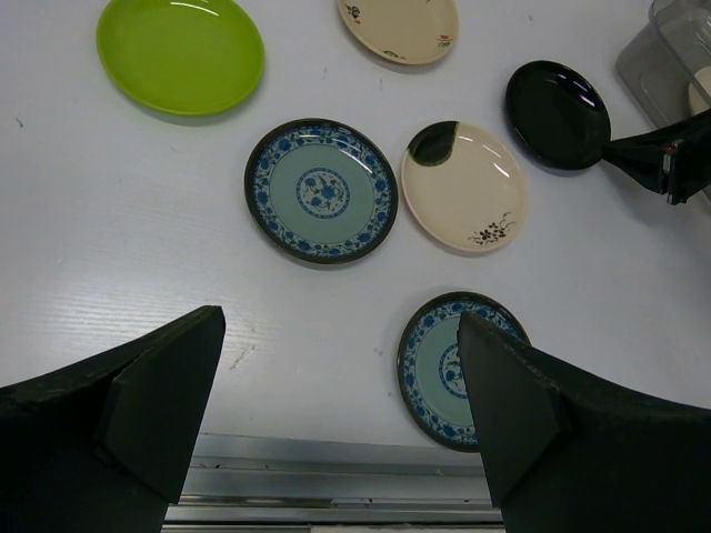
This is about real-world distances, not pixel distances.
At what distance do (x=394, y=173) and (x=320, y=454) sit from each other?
11.18 inches

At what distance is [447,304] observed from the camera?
43.1 centimetres

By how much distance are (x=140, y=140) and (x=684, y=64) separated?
0.61m

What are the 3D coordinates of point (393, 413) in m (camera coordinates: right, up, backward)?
(0.035, -0.131, -0.401)

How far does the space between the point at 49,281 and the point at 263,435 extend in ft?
0.70

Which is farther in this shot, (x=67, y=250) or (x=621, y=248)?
(x=621, y=248)

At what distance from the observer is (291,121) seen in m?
0.42

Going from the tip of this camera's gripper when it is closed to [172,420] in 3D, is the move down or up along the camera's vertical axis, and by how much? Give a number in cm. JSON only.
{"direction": "down", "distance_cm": 2.2}

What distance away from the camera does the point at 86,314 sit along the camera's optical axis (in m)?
0.35

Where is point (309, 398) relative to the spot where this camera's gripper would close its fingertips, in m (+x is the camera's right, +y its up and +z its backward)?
(-0.035, -0.095, -0.234)

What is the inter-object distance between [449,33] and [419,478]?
491mm

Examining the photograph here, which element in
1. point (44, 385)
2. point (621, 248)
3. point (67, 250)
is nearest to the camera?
point (44, 385)

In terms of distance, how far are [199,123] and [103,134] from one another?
3.27 inches

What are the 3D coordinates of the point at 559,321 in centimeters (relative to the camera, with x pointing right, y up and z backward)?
(22.2, -5.5, -47.4)

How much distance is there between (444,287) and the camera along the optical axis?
445mm

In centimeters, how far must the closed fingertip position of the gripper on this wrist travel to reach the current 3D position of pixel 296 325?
25.2

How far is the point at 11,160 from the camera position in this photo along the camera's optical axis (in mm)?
361

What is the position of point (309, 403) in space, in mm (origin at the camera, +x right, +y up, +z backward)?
(-41, -117, -382)

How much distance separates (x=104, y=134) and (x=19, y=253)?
124 mm

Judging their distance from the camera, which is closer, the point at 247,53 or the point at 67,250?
the point at 67,250

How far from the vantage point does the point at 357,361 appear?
403mm

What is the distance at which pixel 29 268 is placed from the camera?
34.6 cm

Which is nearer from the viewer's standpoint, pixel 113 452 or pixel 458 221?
pixel 113 452

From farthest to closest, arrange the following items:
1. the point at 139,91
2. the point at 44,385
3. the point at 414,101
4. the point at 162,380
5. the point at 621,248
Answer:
the point at 621,248, the point at 414,101, the point at 139,91, the point at 162,380, the point at 44,385

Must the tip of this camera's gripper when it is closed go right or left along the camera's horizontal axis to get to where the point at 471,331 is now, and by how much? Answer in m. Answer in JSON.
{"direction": "right", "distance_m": 0.041}

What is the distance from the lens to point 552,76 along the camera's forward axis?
1.803 feet

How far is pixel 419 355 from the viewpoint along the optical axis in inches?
16.34
